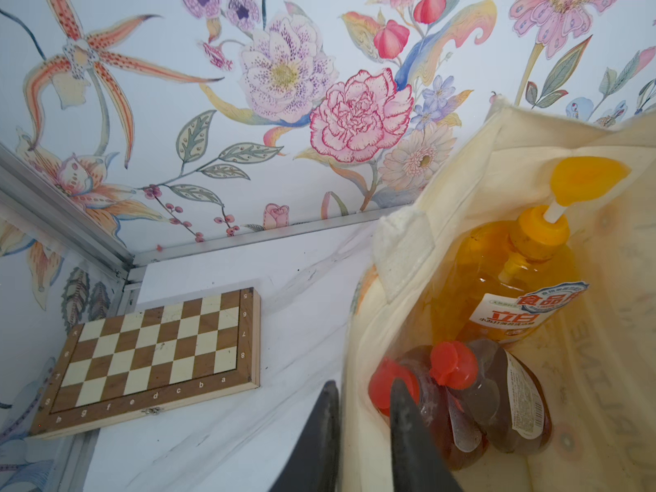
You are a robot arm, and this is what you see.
Of the bag at <644, 359> and the dark-red bottle at <431, 397>, the one the claw is nearest to is the dark-red bottle.
Measured from the fingertips, the wooden chessboard at <158, 359> is 36.9cm away.
